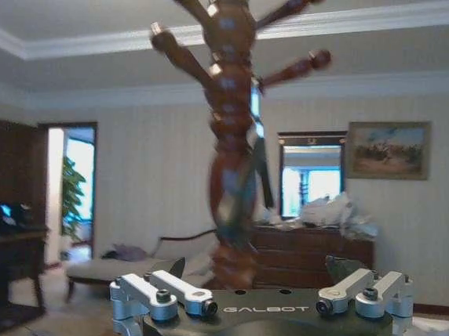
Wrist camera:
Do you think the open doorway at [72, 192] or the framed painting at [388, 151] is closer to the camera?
The framed painting.

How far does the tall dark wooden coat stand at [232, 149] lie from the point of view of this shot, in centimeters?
48.2 centimeters.

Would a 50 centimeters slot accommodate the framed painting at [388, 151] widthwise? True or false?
False.

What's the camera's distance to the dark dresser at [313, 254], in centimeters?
295.0 centimeters.

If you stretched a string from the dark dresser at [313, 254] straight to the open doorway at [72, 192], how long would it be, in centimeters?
415.8 centimeters.

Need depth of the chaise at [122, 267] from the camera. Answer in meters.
3.215 meters.

